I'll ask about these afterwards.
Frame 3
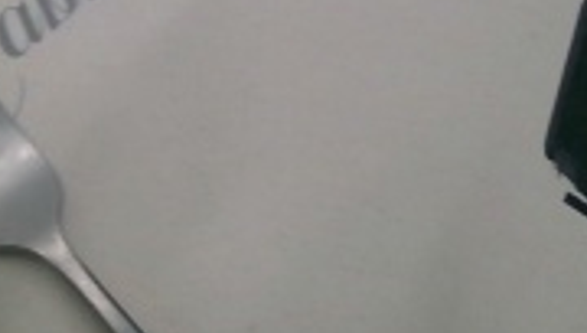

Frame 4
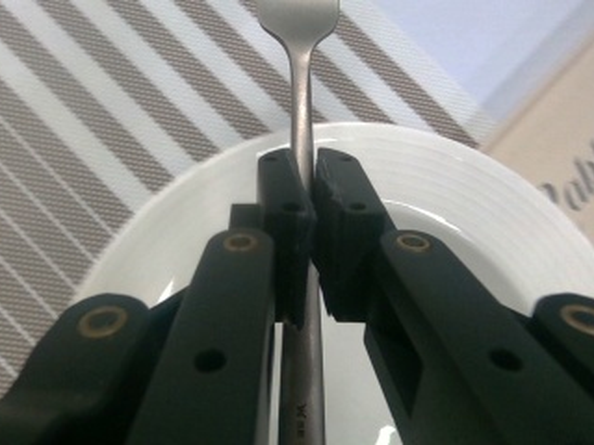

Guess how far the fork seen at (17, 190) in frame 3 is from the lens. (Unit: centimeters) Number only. 14.9
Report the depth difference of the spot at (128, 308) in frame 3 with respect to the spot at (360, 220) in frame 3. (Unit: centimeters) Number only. -2.6
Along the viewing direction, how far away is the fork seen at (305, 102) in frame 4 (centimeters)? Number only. 11.9
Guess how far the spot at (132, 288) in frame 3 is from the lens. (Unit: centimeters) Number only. 15.2
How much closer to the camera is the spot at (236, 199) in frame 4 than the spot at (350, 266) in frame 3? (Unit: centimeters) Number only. 3.1
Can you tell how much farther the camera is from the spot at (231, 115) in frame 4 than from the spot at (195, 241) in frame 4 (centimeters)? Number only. 3.9
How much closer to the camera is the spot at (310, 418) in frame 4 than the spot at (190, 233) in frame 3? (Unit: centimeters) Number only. 7.4
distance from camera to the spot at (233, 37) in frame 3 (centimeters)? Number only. 18.1
